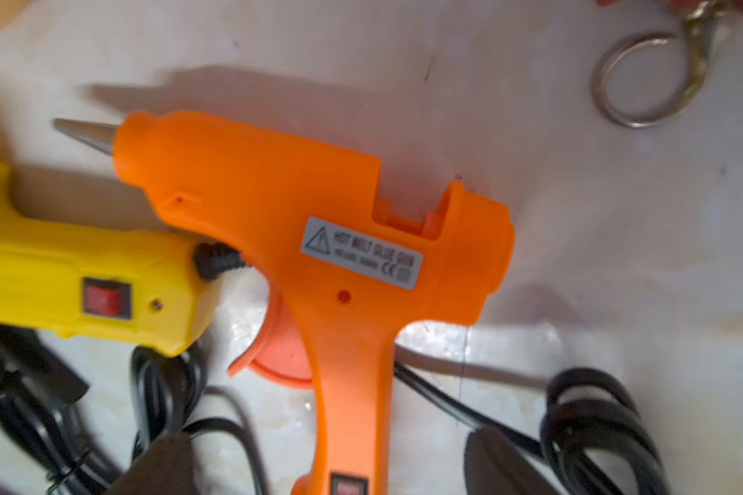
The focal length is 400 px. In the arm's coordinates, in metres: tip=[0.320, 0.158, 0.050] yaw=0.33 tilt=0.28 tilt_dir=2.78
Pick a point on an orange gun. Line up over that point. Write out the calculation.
Orange gun: pixel (361, 269)
Where the gripper would land: (333, 430)
Gap right in the image ≈ 0.006 m
Gap up in the image ≈ 0.041 m
Image right, in the arm's axes = (cos(yaw), sin(yaw)) = (cos(0.33), sin(0.33)) = (0.946, 0.324)
Image up, in the arm's axes = (-sin(yaw), cos(yaw)) = (-0.324, 0.946)
Move = gap right × image right + gap up × image up = 0.006 × (0.946, 0.324) + 0.041 × (-0.324, 0.946) = (-0.008, 0.041) m
Target = tip + move = (0.320, 0.158) + (-0.008, 0.041) = (0.312, 0.199) m
Length of the move = √((-0.008)² + 0.041²) = 0.042 m
Lined up to begin with (within 0.02 m)? 0.042 ≥ 0.02, so no
